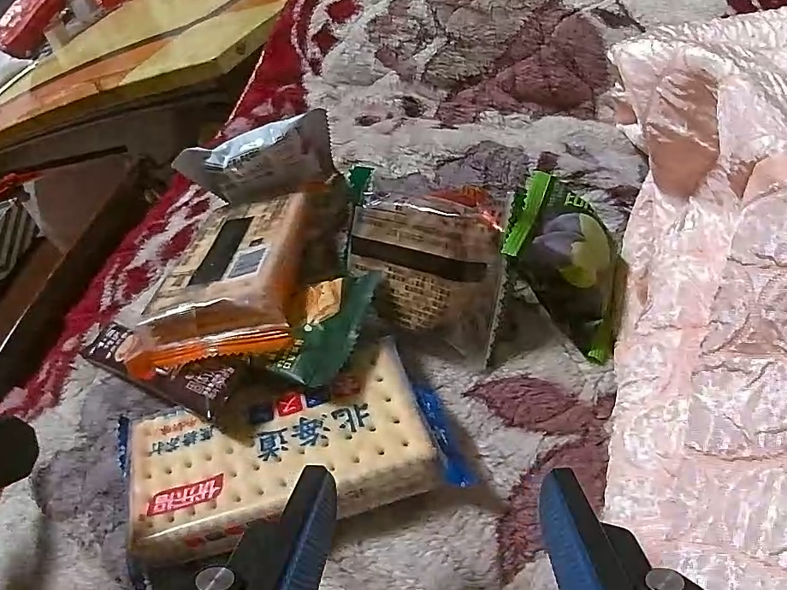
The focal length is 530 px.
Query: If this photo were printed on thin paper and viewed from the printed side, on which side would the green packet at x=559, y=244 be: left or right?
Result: right
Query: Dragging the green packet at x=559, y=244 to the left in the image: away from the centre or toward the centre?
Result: toward the centre
